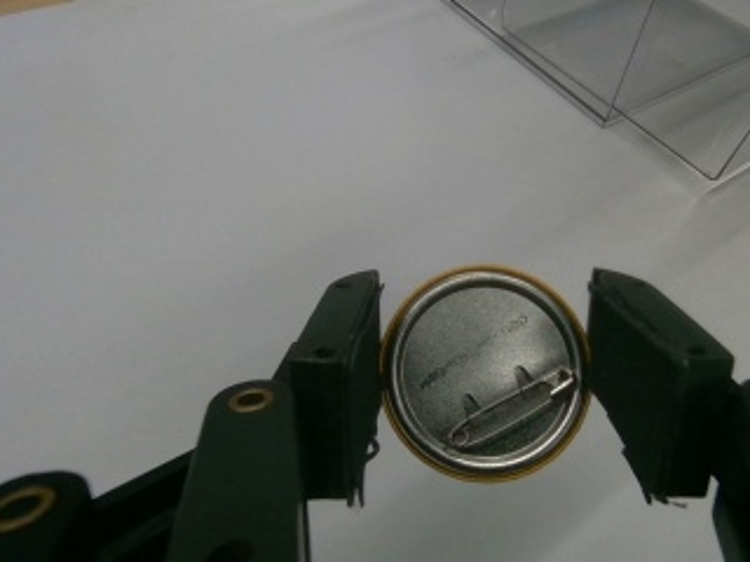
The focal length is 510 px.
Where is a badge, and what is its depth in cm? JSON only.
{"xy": [486, 373], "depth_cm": 10.1}
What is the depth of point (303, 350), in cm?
7.5
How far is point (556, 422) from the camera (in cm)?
9.8
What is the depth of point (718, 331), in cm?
20.2
